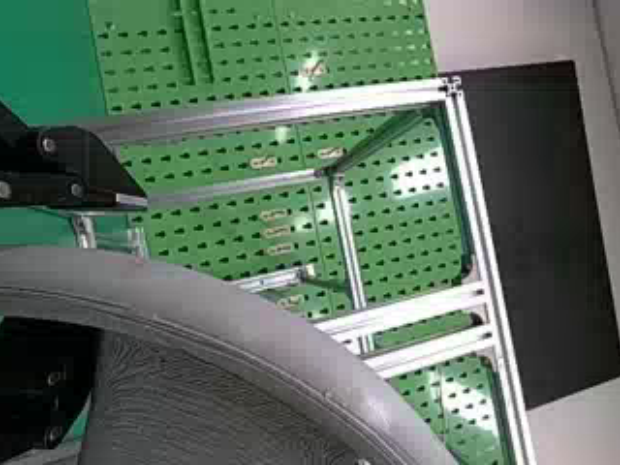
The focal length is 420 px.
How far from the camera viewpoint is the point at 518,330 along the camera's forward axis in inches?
55.04

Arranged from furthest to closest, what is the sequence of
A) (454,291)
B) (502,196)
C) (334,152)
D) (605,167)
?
(605,167) > (502,196) > (334,152) > (454,291)

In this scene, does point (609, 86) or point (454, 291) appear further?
point (609, 86)

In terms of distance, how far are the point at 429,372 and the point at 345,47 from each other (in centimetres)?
101.6

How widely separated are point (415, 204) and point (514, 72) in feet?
2.10

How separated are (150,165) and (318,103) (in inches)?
34.27

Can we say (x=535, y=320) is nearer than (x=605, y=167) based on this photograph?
Yes

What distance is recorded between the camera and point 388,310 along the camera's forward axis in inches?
14.14

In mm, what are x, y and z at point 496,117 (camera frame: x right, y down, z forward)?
(641, -395, 1424)

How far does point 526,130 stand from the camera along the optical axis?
145.0cm

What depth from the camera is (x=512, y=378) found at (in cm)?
38.1

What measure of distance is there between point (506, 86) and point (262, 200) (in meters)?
0.95

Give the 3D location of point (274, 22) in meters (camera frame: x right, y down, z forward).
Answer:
(-0.104, -0.612, 1.216)

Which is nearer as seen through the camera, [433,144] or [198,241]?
[198,241]

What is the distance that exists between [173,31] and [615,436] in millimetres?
2029

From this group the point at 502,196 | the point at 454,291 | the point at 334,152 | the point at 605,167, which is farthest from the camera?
the point at 605,167

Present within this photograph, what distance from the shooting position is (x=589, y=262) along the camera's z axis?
4.882ft

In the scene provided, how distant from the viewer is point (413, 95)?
375mm

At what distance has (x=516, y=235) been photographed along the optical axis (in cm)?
141.6

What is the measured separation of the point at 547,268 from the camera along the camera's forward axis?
144.0 cm

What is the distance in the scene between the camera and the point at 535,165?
145.1cm

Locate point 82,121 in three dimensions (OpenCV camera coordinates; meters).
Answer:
(-0.169, -0.083, 0.310)

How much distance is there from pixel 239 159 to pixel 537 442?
1395mm
